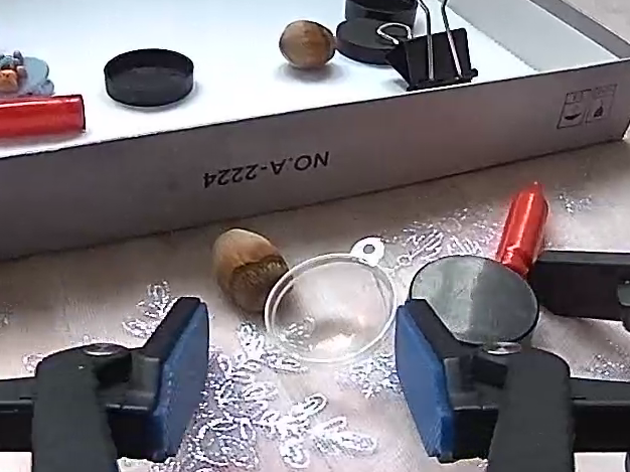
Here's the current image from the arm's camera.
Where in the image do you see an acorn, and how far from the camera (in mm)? column 248, row 271, 181 mm
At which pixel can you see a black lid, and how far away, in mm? column 149, row 76, 270 mm
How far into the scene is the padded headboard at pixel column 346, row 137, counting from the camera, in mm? Not in this picture.
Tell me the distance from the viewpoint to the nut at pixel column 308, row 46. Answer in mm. Roughly 289 mm.
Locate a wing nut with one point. Not in the image.
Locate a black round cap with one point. column 476, row 301
